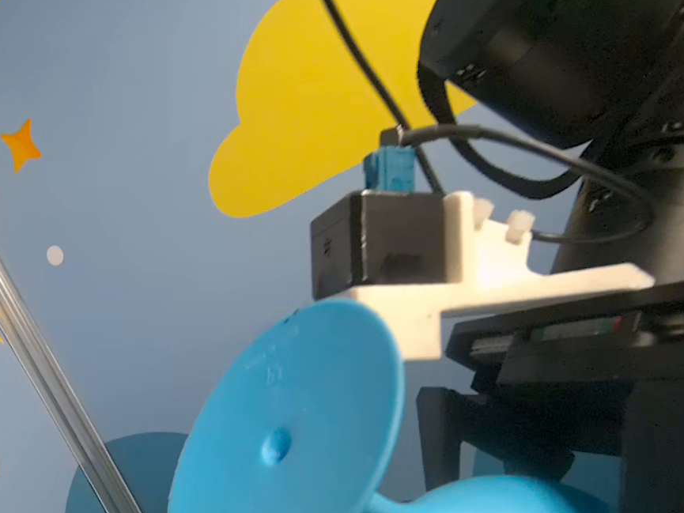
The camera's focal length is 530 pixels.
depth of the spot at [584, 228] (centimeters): 23
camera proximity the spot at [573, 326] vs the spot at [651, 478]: spot at [651, 478]
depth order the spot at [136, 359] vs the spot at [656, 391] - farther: spot at [136, 359]
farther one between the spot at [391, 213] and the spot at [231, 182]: spot at [231, 182]
